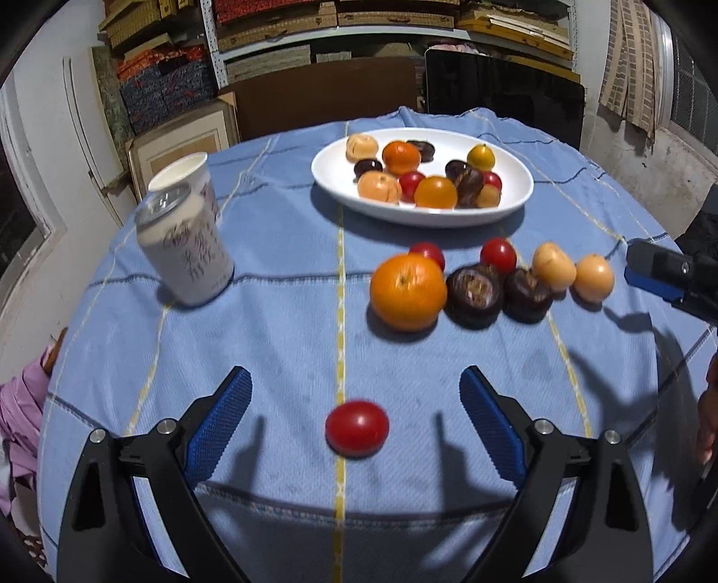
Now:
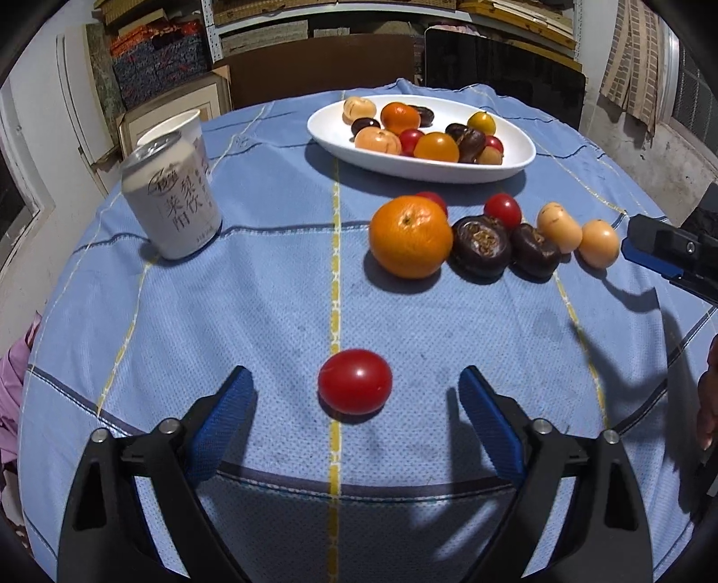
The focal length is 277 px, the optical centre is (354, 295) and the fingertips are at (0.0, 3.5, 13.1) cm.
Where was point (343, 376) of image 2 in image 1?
[347, 422]
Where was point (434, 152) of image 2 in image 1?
[433, 198]
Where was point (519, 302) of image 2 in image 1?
[511, 346]
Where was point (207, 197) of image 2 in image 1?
[219, 248]
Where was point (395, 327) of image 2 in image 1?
[394, 375]
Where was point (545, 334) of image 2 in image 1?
[535, 375]
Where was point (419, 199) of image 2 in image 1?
[415, 258]
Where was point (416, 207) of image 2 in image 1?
[412, 267]
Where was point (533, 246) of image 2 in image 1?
[525, 292]
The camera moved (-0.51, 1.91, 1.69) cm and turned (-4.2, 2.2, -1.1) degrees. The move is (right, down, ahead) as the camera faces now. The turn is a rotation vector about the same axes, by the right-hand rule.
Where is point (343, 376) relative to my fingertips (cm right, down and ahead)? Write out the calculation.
In image 1: (347, 422)
Lens distortion: too large to triangulate
Depth ≈ 10.6 cm
Right of the camera = (x - centre x) · depth / focal length = (343 - 354) · 10.6 / 277 = -0.4 cm
Down from the camera = (y - centre y) · depth / focal length = (376 - 295) · 10.6 / 277 = 3.1 cm
From the fingertips = (right, down, depth) - fingertips = (-0.4, 3.1, 10.6) - (0.0, 3.5, 13.1) = (-0.4, -0.4, -2.5) cm
Would the fingertips close on that exact spot? yes
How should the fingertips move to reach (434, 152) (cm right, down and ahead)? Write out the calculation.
In image 1: (433, 198)
Lens distortion: too large to triangulate
Depth ≈ 20.3 cm
Right of the camera ≈ 6.7 cm
Down from the camera ≈ -12.0 cm
From the fingertips = (right, down, depth) - fingertips = (6.7, -12.0, 20.3) - (0.0, 3.5, 13.1) = (6.7, -15.5, 7.2) cm
Would the fingertips close on that exact spot? no
